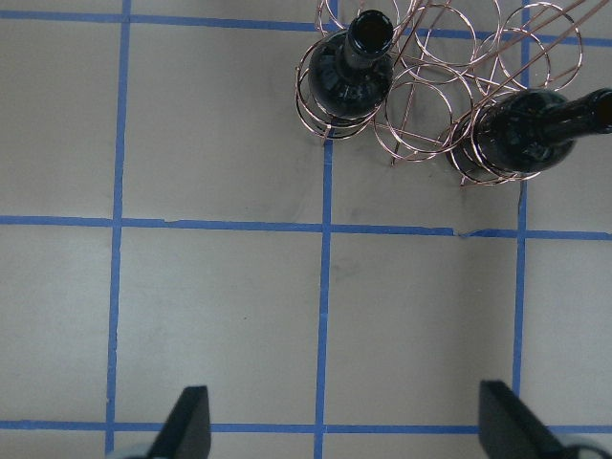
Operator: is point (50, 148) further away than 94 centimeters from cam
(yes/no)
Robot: no
